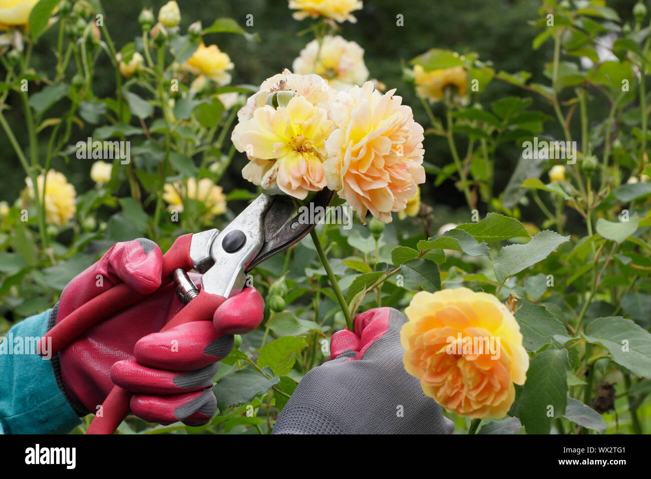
| the thorny stem at (332,280) camera distance | 64.3 cm. |
| the yellow rose at (374,152) range from camera | 59.0 cm. |
| true distance the spot at pixel (354,409) to the red gardening glove at (142,346) | 12.9 cm. |
| the yellow flower cluster at (332,143) depth value | 59.2 cm. |
| the grey gardening glove at (363,387) z distance from camera | 58.4 cm. |
